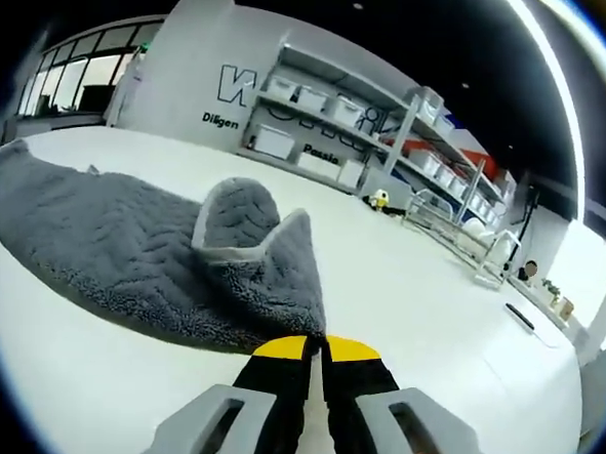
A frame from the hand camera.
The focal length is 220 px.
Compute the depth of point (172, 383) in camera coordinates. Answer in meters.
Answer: Around 0.064 meters.
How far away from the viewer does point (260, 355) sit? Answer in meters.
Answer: Around 0.084 meters.
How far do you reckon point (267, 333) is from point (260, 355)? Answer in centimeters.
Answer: Around 3.0 centimeters.
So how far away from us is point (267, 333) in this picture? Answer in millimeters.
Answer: Around 114 millimeters.
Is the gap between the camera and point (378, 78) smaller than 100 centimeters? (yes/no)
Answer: No.
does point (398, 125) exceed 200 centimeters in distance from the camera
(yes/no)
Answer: Yes.
